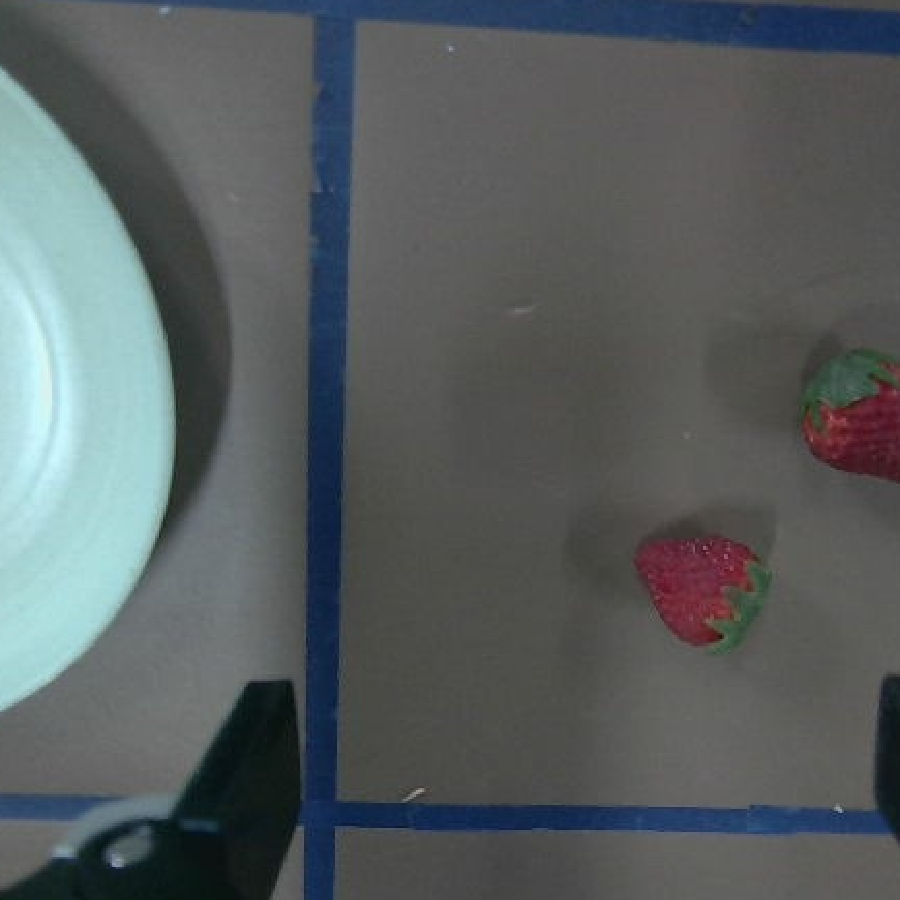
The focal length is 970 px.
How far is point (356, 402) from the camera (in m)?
0.262
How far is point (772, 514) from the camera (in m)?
0.279
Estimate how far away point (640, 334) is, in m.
0.260
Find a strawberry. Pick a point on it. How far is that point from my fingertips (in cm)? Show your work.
Where the fingertips would meet: pixel (585, 703), depth ≈ 15.9 cm
Strawberry: pixel (863, 414), depth ≈ 24.1 cm
Forward = object depth - fingertip depth = 24.1 - 15.9 = 8.2 cm
Right of the fingertips ≈ 7.5 cm
Down from the fingertips ≈ -5.2 cm
Total distance = sqrt(forward^2 + right^2 + down^2) = sqrt(8.2^2 + 7.5^2 + (-5.2)^2) = 12.3 cm
